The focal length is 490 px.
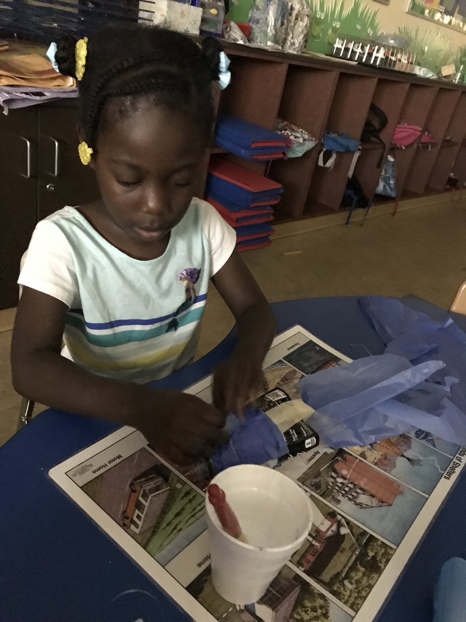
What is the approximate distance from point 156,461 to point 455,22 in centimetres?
407

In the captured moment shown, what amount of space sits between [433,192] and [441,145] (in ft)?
1.30

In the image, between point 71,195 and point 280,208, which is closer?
point 71,195

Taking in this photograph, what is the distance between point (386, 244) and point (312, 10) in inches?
54.2

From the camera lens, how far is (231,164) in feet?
8.09

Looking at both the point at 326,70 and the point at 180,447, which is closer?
the point at 180,447

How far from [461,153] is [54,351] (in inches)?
178

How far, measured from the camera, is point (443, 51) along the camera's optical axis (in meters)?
3.55

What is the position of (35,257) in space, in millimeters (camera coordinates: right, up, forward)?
(-268, 73, 662)

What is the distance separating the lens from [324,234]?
2953mm

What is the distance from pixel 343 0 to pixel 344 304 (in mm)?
2390

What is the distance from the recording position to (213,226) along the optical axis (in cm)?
88

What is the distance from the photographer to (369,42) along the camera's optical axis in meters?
2.83

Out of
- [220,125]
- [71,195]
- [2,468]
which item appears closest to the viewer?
[2,468]

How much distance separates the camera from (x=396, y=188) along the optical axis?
3615 mm

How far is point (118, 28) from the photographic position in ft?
2.11

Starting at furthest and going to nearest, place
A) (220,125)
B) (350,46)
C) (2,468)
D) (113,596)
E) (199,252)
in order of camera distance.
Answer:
(350,46), (220,125), (199,252), (2,468), (113,596)

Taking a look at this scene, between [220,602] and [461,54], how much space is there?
4362 mm

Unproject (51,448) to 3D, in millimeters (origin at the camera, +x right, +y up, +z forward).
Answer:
(-195, -147, 524)

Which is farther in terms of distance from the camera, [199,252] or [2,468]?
[199,252]

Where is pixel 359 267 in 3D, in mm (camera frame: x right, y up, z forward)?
(689, 236, 2666)

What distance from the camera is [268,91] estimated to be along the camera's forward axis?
226 centimetres

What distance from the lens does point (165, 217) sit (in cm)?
66
